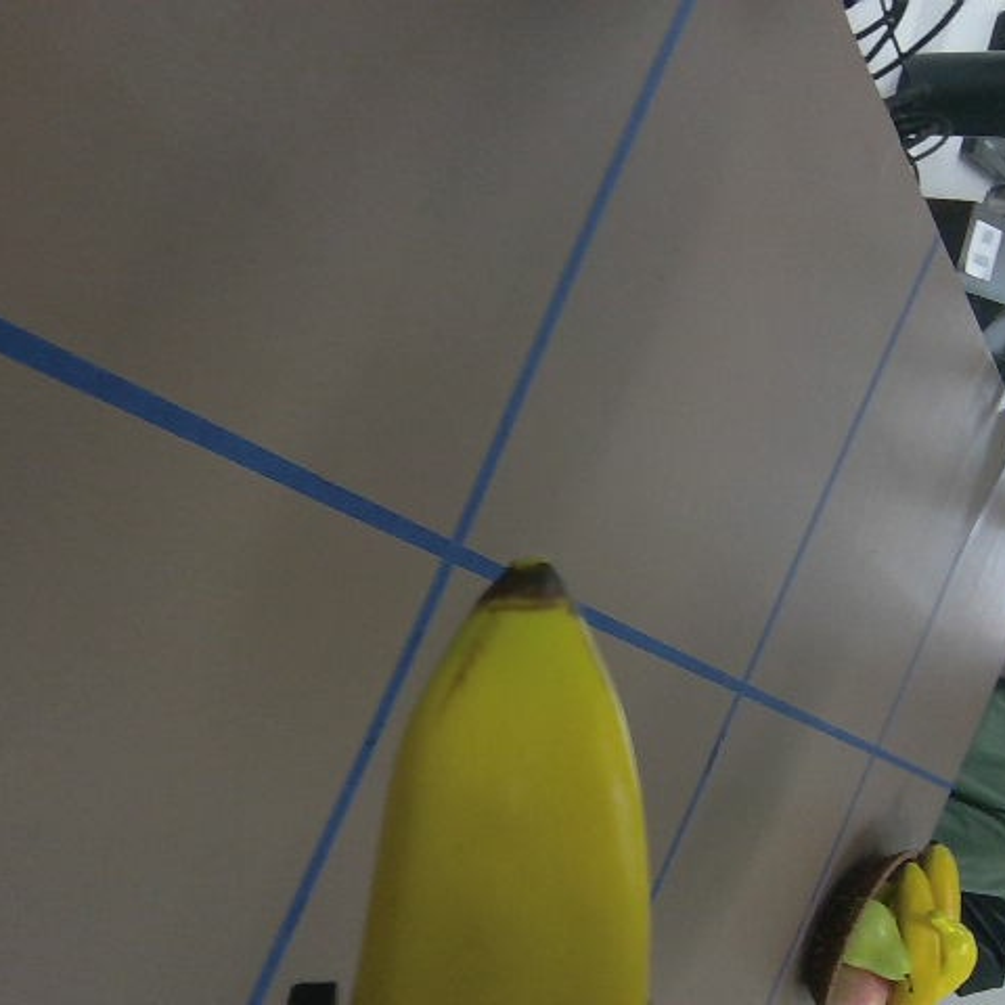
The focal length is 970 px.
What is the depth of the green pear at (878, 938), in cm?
98.7
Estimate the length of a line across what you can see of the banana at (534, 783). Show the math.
Real size ~ 3.5 cm
Edges: (390, 783), (639, 783)
Apparent size = 639 - 390 = 249 px
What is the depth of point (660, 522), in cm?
61.0
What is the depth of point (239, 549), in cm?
39.1
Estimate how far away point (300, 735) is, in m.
0.446
